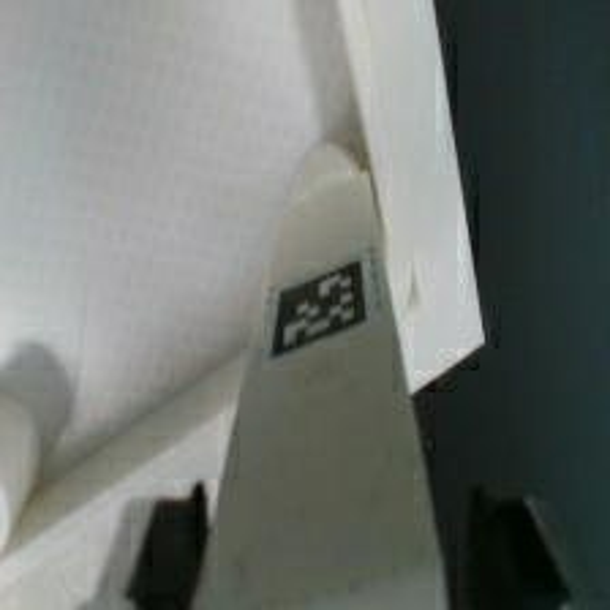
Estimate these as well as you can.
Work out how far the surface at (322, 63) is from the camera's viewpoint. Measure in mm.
168 millimetres.
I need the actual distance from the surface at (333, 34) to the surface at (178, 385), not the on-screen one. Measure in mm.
111 millimetres.
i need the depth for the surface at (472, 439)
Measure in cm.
21.4 centimetres.
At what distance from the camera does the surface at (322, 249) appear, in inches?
4.6 inches.
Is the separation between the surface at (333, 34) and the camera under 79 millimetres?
No.
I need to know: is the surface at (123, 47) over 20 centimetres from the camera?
No.
